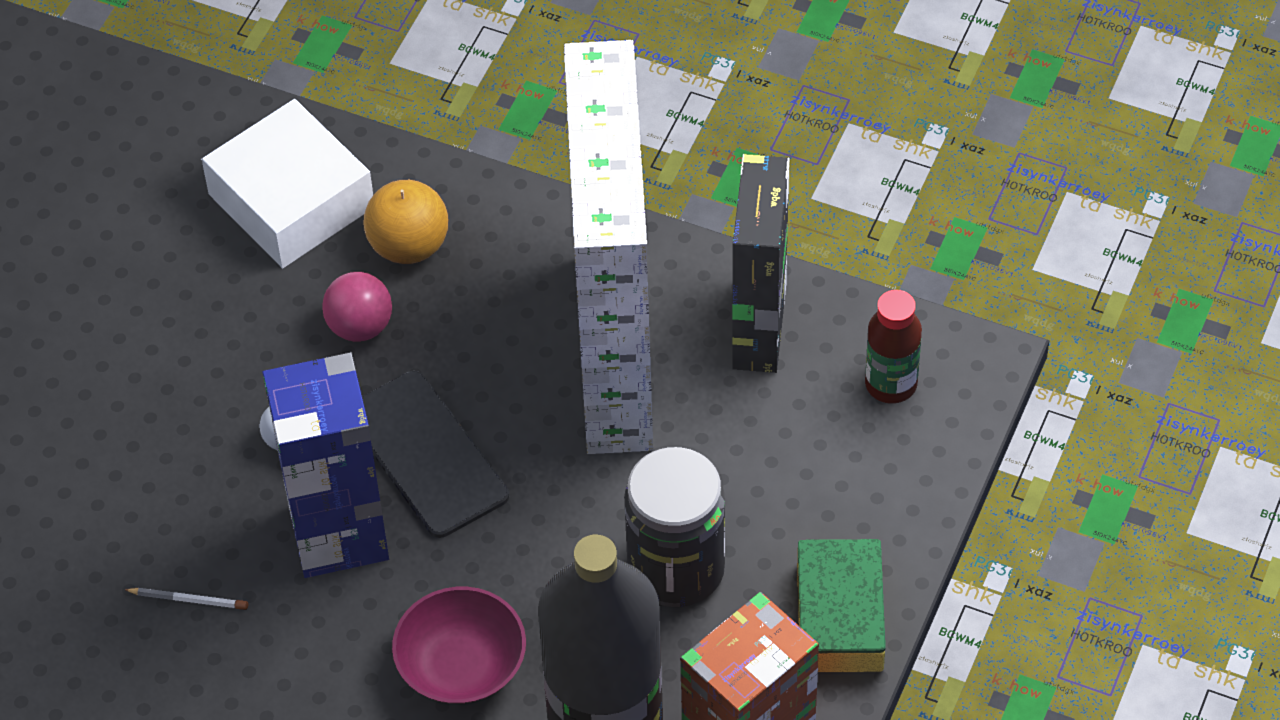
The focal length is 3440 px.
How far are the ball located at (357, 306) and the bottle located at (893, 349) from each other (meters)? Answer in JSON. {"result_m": 0.45}
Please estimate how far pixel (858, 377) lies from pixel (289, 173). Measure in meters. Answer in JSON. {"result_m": 0.52}
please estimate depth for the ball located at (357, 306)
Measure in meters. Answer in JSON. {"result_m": 2.87}
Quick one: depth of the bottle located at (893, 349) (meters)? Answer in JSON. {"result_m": 2.80}
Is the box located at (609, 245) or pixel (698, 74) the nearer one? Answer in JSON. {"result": "box located at (609, 245)"}
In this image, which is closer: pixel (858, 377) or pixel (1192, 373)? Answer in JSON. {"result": "pixel (858, 377)"}
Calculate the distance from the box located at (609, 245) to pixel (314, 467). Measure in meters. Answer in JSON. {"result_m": 0.29}
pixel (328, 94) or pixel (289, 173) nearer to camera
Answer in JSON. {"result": "pixel (289, 173)"}
